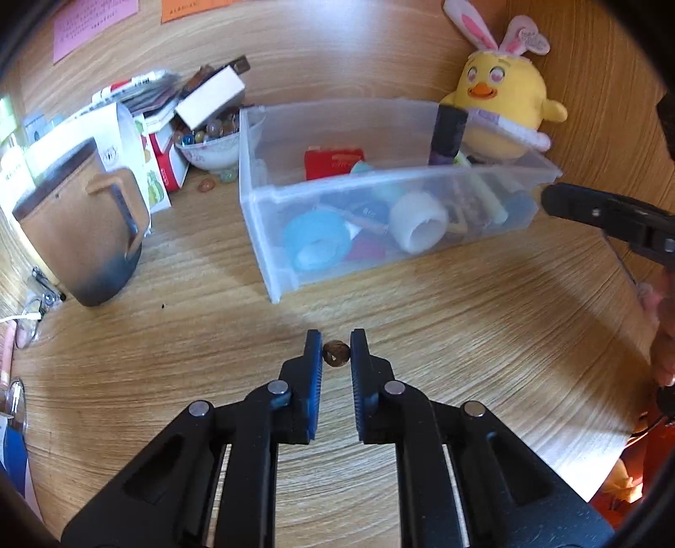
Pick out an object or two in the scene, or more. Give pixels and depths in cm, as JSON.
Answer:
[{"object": "small brown bead", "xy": [336, 353], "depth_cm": 12.4}, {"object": "wooden desk", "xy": [485, 337], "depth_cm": 14.2}]

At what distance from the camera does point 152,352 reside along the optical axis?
0.431 ft

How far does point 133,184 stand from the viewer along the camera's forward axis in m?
0.121

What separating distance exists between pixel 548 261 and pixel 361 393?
22.8 centimetres

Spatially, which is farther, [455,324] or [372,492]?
[455,324]

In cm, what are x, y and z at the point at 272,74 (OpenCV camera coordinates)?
(-8.4, -25.7, 25.6)

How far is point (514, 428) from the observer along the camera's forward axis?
0.337 feet

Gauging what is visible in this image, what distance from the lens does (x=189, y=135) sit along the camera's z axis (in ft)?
0.696

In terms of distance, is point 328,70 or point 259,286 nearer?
point 259,286

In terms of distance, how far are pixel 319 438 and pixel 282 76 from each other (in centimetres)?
37.7

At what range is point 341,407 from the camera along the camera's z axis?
0.119 m

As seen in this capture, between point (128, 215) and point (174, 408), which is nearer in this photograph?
point (174, 408)

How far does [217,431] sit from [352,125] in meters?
0.273

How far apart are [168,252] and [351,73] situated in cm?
32.3

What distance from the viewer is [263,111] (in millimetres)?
200

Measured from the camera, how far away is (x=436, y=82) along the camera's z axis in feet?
1.039

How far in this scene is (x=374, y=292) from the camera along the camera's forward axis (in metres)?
0.166

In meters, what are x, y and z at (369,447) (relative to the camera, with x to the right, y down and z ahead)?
(0.016, 0.086, 0.106)
